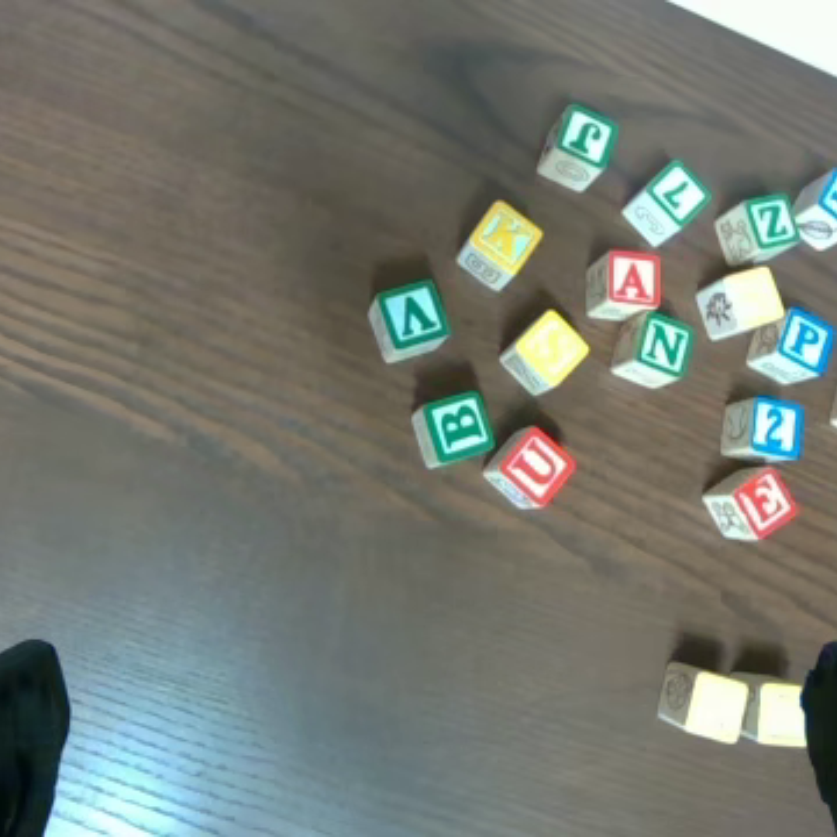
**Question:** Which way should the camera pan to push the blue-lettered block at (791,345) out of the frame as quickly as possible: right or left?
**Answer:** left

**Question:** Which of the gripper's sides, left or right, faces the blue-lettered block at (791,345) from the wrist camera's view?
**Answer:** right

